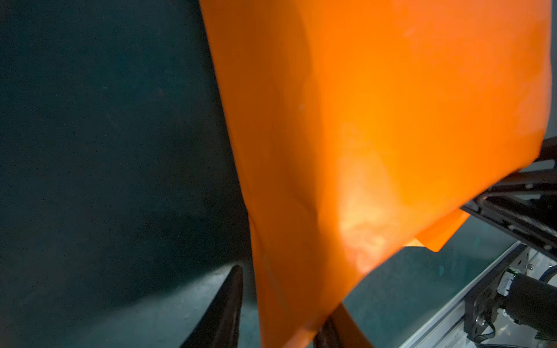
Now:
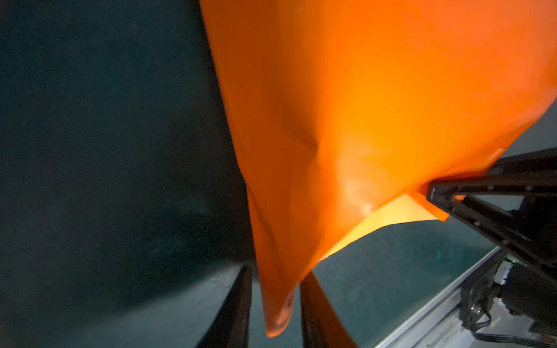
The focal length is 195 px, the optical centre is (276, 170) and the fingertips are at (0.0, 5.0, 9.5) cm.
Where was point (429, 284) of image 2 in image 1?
[433, 299]
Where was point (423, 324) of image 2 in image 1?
[429, 338]
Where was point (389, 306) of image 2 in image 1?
[394, 324]
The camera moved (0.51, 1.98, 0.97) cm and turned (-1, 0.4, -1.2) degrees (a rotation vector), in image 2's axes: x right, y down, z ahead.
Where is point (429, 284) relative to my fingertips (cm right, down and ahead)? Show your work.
Same point in image 1: (433, 299)
Lens distortion: small, but non-square pixels can throw off triangulation
Depth ≈ 22.5 cm
Right of the camera ≈ 17.7 cm
Down from the camera ≈ 12.5 cm
From the fingertips = (right, down, depth) - fingertips = (17.7, 12.5, 22.5) - (0.0, 5.0, 9.5) = (17.7, 7.5, 13.0) cm
Between the fingers? no
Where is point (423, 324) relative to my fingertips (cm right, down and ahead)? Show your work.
Same point in image 1: (429, 338)
Lens distortion: small
With the camera's turn undone = (429, 338) rotated by (1, -0.4, 1.2) degrees = (421, 334)
Parallax in y = 334 - 324 = 10 px
Pixels from centre = 334 - 170 = 164 px
Depth = (focal length × move down - pixels from centre × move ahead) / parallax = (195 × 1.98 - 164 × 0.97) / 10 = (386.1 - 159.08) / 10 = 227.02 / 10 = 22.7 cm
Right of the camera ≈ 17.2 cm
Down from the camera ≈ 16.9 cm
From the fingertips = (right, down, depth) - fingertips = (17.2, 16.9, 22.7) - (0.0, 5.0, 9.5) = (17.2, 11.9, 13.2) cm
Between the fingers? no
